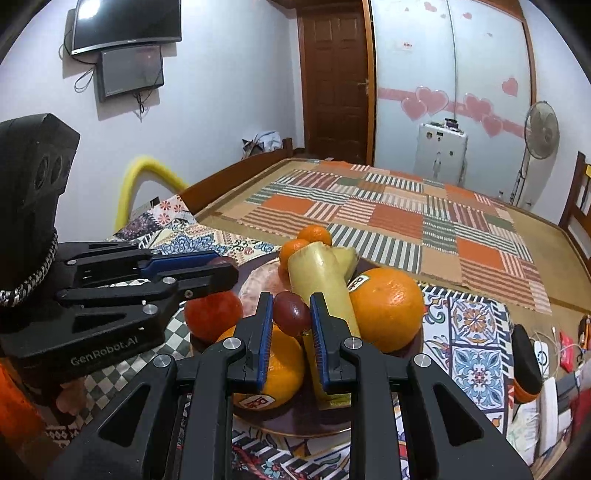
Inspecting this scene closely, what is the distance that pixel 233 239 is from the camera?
332 mm

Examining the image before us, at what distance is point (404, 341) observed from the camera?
13.6 centimetres

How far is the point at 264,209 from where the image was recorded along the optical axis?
80.1 centimetres

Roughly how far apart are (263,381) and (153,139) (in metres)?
1.453

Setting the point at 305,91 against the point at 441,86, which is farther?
the point at 305,91

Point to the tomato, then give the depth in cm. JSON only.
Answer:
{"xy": [214, 318], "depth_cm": 15.1}

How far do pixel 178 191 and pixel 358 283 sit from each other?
148.0cm

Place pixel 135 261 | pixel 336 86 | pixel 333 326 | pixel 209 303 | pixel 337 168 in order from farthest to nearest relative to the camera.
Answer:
pixel 336 86 → pixel 337 168 → pixel 209 303 → pixel 135 261 → pixel 333 326

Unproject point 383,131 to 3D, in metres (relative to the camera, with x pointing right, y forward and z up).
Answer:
(0.823, 1.681, 0.986)

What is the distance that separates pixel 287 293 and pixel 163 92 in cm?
150.7

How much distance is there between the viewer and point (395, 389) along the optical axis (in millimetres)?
63

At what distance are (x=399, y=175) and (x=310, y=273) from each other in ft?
3.723

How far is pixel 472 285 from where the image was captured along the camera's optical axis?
43.3 centimetres

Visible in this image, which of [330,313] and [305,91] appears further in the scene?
[305,91]

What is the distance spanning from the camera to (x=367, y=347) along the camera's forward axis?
74 millimetres

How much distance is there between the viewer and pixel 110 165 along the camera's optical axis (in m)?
0.880

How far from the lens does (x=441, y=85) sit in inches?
46.36

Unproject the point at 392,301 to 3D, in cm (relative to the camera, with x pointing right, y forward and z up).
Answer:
(6.9, 13.8, -3.7)
